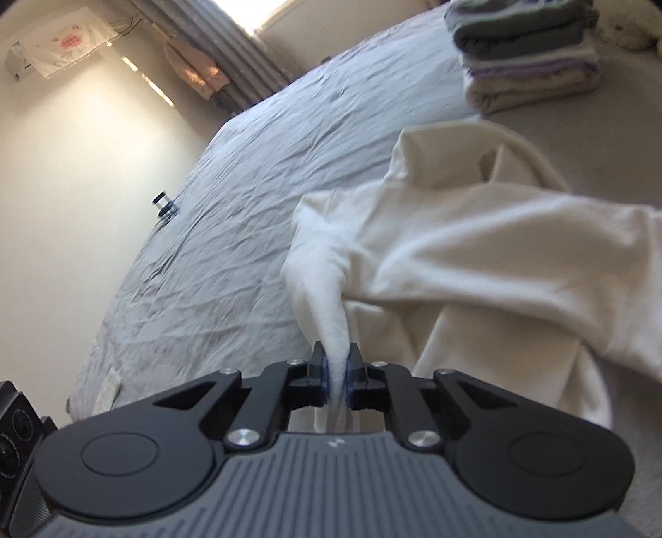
Camera distance of pixel (307, 396)? Round it.
10 centimeters

what depth is pixel (164, 380) at
Round it.
43 centimeters

What is the distance between the camera and pixel (118, 213)? Round it.
160 centimeters

What distance is pixel (374, 295) from the camera at? Round it.
20 centimeters

Which of the two, pixel (287, 33) or pixel (556, 371), is further from the camera?
pixel (287, 33)

